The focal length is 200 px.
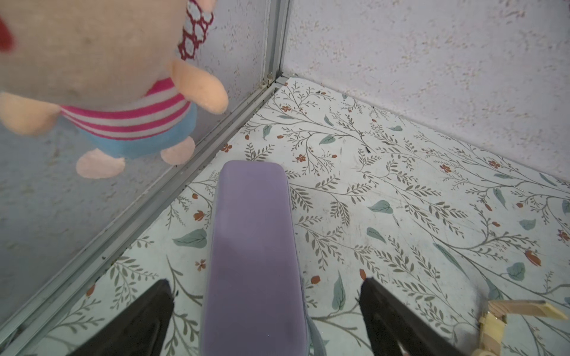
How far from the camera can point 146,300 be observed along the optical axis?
0.250 feet

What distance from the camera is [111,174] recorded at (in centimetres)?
16.7

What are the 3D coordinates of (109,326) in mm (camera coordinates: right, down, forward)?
(-52, 45, 64)

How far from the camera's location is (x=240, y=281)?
0.140 meters

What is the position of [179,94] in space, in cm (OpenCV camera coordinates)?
(-6.8, -5.7, 14.7)

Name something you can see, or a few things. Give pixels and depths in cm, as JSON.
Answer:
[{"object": "floral mat", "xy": [401, 190], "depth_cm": 25.9}]

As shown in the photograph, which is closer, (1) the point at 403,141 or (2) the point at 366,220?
(2) the point at 366,220

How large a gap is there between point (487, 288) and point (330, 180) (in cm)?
18.3

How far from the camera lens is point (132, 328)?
6.8 centimetres

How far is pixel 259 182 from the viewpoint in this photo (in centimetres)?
19.6

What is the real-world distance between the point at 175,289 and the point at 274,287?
3.81 inches

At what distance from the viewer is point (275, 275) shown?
149mm

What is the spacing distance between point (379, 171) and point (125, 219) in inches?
12.77

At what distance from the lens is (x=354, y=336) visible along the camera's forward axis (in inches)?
6.65

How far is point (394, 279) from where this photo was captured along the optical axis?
0.646 feet

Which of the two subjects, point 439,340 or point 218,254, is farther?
point 218,254

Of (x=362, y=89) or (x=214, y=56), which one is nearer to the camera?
(x=214, y=56)

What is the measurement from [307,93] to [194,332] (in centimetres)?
35.6
